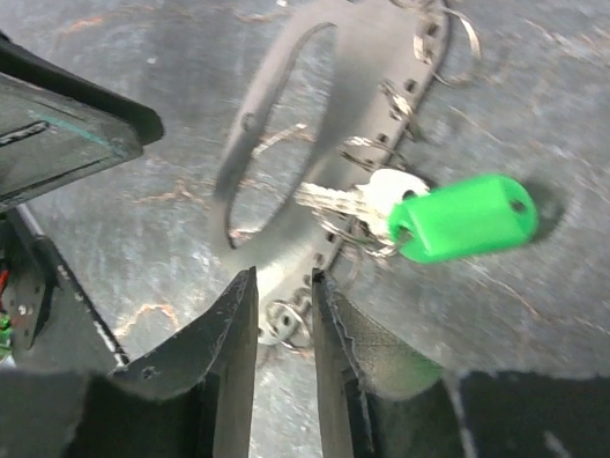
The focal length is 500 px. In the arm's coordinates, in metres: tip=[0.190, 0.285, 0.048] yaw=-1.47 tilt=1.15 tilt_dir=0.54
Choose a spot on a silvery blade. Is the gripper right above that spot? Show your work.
Silvery blade: at (329, 196)
Where the gripper would land: (363, 277)
Error right in the image ~ -0.013 m
Error up in the image ~ 0.030 m
Image right, in the arm's axes = (cos(yaw), sin(yaw)) = (cos(-1.47), sin(-1.47)) = (0.101, -0.995)
Image up, in the arm's axes = (-sin(yaw), cos(yaw)) = (0.995, 0.101)
Move = error right * image right + error up * image up = -0.013 * (0.101, -0.995) + 0.030 * (0.995, 0.101) = (0.029, 0.016) m
New position = tip + move = (0.190, 0.285) + (0.029, 0.016) = (0.219, 0.301) m
Length of the move = sqrt(0.029**2 + 0.016**2) = 0.033 m
Lined up (within 0.02 m)? 0.033 >= 0.02, so no
